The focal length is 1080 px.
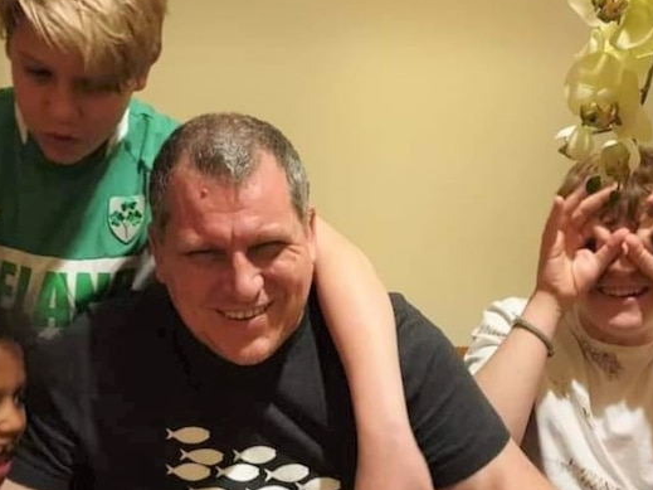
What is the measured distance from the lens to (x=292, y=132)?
2287 mm

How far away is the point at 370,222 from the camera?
7.73 ft

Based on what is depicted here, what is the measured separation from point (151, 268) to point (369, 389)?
36 centimetres

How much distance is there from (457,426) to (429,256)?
3.73 ft

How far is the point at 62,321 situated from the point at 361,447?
429 millimetres

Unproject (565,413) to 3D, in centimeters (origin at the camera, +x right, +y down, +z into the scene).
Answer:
(33, 23, 151)

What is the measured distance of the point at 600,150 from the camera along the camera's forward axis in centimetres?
77

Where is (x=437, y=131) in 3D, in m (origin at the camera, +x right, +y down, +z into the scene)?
(0.24, -0.25, 2.38)

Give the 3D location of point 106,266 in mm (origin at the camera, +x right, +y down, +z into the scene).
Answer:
(-278, 27, 1353)

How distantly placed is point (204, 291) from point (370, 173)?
1181 mm

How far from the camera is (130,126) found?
1370mm

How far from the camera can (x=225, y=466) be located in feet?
4.21

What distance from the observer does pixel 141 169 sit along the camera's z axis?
1354 millimetres

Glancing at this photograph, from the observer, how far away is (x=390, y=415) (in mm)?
1186

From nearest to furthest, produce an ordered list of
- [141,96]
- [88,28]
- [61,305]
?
[88,28] < [61,305] < [141,96]

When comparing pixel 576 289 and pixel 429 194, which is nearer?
pixel 576 289

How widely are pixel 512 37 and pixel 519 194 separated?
350 mm

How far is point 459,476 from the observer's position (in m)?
1.27

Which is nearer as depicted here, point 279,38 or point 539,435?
point 539,435

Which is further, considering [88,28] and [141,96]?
[141,96]

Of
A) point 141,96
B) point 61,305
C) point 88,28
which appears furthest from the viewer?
point 141,96

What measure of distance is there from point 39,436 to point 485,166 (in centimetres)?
139

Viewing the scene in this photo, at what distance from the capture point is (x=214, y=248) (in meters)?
1.18
